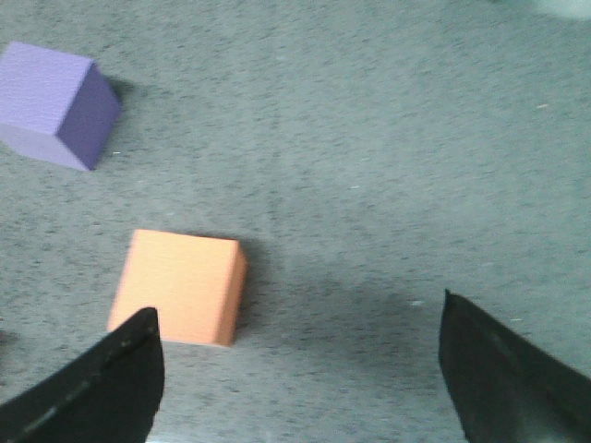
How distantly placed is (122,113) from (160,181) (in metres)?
0.07

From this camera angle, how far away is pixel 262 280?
0.32 meters

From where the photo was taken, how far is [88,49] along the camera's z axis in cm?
38.2

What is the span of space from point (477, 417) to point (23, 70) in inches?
13.02

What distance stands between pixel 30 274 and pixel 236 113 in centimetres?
19.0

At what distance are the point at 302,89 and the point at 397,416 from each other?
25.2 centimetres

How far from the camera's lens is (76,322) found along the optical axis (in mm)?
310

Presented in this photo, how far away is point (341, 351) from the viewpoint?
307mm

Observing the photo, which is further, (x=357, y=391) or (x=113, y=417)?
(x=357, y=391)

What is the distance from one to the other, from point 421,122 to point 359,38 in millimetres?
93

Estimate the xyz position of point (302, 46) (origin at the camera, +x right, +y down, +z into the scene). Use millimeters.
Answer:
(8, -140, 388)

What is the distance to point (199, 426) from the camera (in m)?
0.29

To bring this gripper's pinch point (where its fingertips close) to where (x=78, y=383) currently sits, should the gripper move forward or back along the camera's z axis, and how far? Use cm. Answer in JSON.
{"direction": "back", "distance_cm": 3.7}

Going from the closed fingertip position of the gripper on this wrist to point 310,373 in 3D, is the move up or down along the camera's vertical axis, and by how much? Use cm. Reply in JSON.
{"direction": "down", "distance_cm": 7.6}

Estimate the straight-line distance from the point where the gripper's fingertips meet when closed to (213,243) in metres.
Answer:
0.16

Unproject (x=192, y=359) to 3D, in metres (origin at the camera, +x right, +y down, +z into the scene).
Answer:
(-0.066, 0.099, 0.304)

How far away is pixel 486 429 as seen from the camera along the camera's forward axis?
0.302 feet

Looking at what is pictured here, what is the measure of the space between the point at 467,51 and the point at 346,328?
0.26 meters

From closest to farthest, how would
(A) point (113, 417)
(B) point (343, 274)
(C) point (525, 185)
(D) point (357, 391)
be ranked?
(A) point (113, 417) < (D) point (357, 391) < (B) point (343, 274) < (C) point (525, 185)

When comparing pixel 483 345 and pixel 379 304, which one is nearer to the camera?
pixel 483 345

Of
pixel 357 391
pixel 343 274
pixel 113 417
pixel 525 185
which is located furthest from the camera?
pixel 525 185

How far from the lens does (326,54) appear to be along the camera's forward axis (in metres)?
0.39

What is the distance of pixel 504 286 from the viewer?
12.73 inches

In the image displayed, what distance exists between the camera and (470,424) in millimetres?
99

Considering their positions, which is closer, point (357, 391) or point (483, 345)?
point (483, 345)

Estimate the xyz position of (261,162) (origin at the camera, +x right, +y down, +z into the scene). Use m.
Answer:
(-0.024, -0.037, 0.352)

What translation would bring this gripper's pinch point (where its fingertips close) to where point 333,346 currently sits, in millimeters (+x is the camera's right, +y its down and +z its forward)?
(25, 60, 191)
